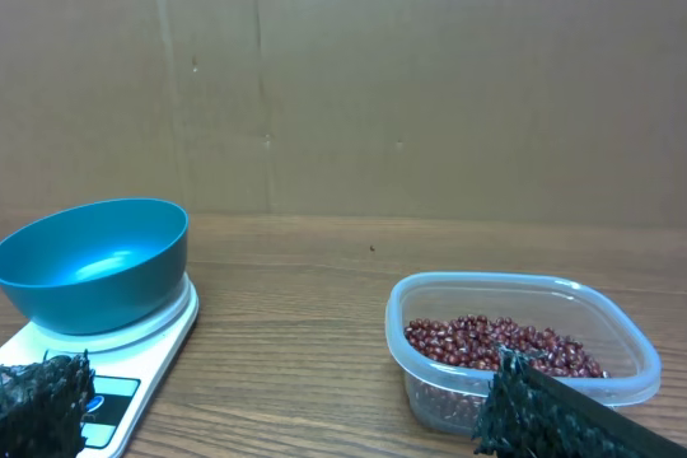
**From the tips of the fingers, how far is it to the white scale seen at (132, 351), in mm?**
290 mm in a straight line.

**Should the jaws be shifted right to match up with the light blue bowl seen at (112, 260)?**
no

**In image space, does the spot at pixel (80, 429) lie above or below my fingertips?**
The spot at pixel (80, 429) appears below the fingertips in the image.

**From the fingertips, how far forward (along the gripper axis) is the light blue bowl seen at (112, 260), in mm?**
312 mm forward.

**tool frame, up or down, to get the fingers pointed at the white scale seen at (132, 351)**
The gripper should go down.

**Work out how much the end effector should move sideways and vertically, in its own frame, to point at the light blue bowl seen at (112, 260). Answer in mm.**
It's 196 mm left and 143 mm down.

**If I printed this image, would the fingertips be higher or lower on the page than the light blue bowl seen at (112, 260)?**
In the image, the fingertips appear lower than the light blue bowl seen at (112, 260).

